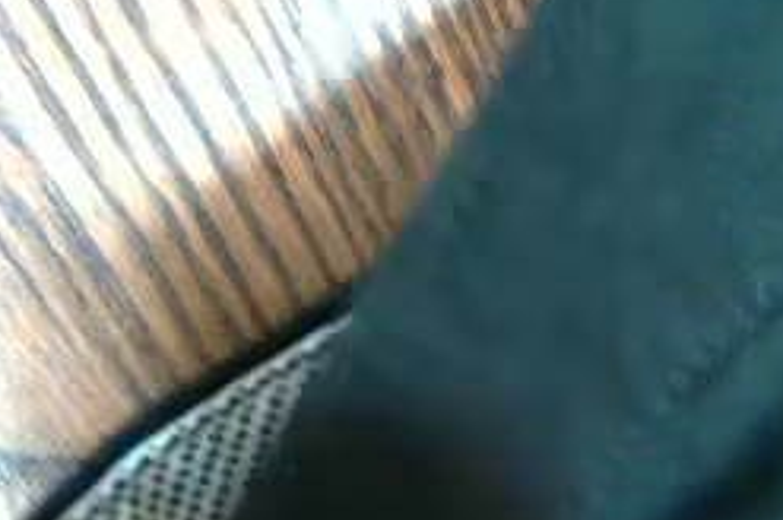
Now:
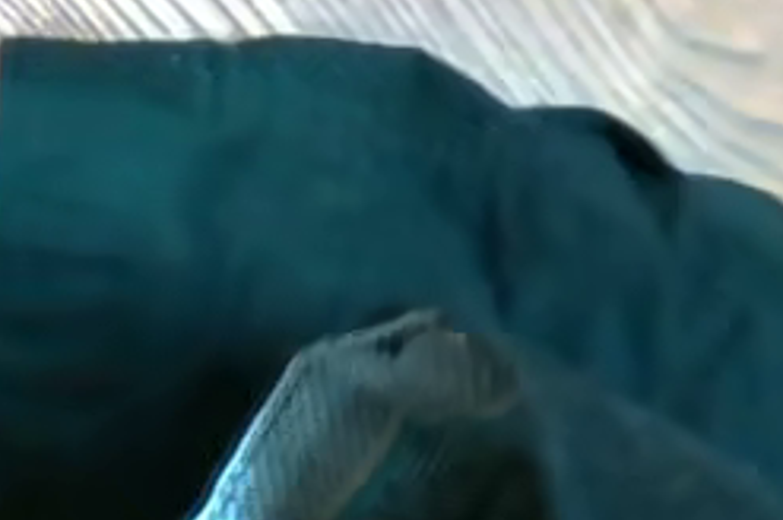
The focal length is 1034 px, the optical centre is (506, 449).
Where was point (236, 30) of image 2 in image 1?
out of view
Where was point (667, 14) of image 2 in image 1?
out of view
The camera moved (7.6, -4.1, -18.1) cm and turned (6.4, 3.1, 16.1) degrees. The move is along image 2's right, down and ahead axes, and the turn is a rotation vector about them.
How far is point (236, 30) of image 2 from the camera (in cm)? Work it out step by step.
Same point in image 1: out of view, so can't triangulate
Estimated depth ≈ 27.0 cm
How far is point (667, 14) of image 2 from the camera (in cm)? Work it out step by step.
Same point in image 1: out of view, so can't triangulate
Estimated depth ≈ 32.2 cm
